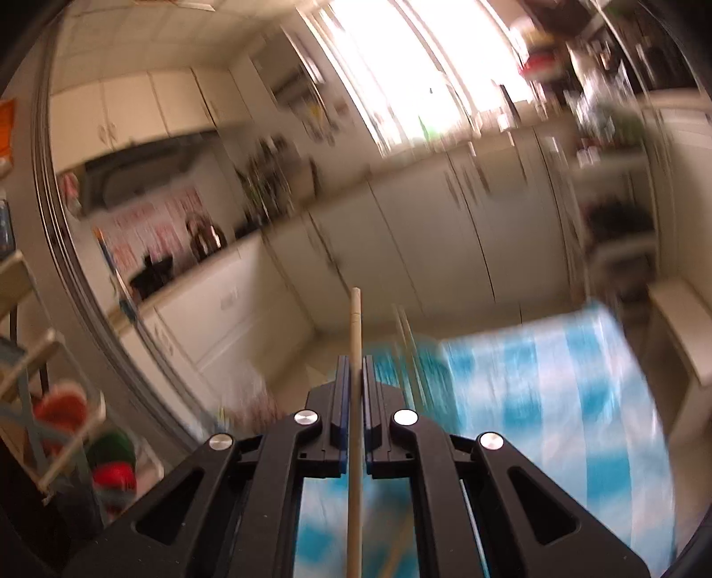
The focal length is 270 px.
Looking through the camera, the spot at pixel (142, 235) is about 134 centimetres away.
Of the spot at pixel (334, 343) and the spot at pixel (237, 308), the camera is closer to the spot at pixel (237, 308).
In this image, the depth of the spot at pixel (417, 444) is roughly 7 centimetres.
Checking the spot at pixel (531, 280) against the spot at pixel (402, 150), the one with less depth is the spot at pixel (531, 280).
The spot at pixel (277, 311) is at a depth of 155 centimetres.
The real-world distance between the spot at pixel (277, 311) and the spot at pixel (531, 280) is approximately 134 centimetres.
